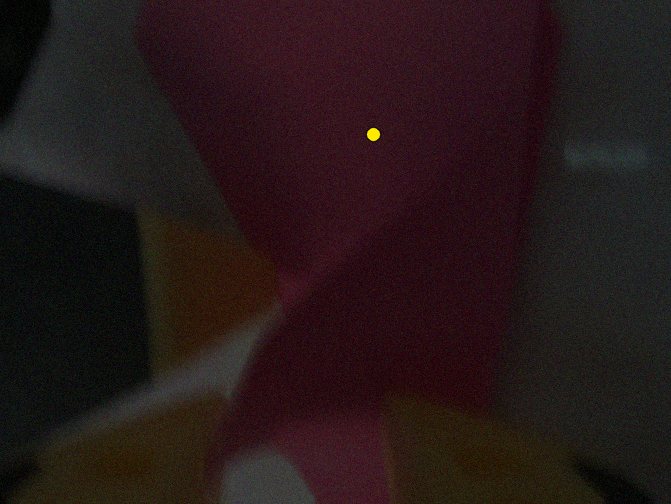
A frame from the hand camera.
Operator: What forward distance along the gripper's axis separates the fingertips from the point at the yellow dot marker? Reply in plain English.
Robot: 1.4 in in the pointing direction.
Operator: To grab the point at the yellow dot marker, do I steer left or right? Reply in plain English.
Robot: Right!
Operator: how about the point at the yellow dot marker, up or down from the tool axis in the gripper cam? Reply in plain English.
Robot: Up, in the image.
